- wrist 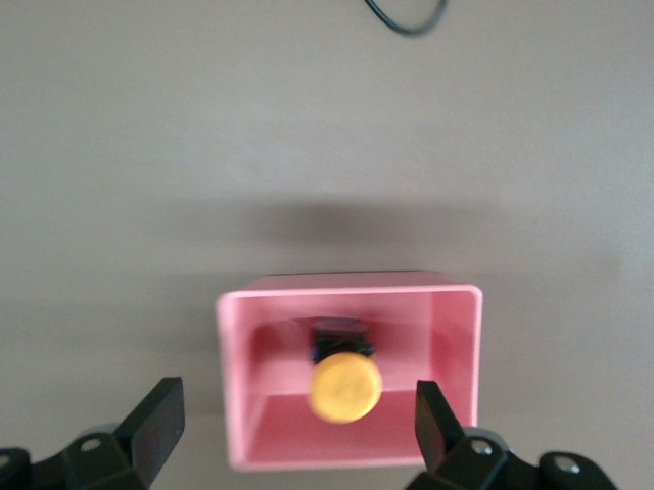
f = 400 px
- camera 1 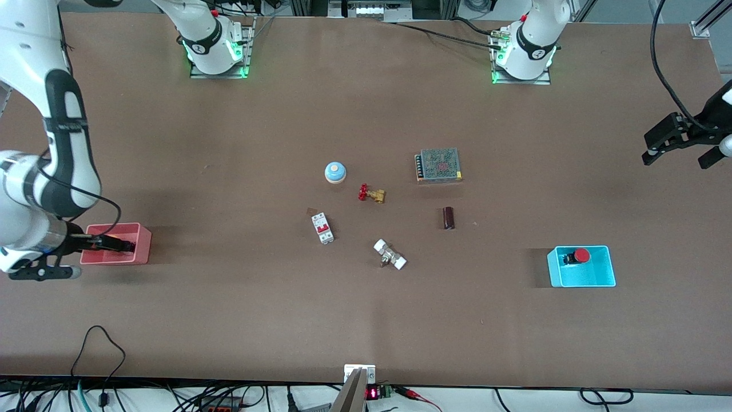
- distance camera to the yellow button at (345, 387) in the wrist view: 21.3 cm
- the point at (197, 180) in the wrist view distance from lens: 26.9 cm
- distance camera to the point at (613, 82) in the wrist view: 26.9 cm
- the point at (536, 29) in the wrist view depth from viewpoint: 26.2 cm
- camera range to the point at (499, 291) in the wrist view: 28.9 cm
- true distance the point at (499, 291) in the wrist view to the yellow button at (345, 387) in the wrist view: 14.5 cm
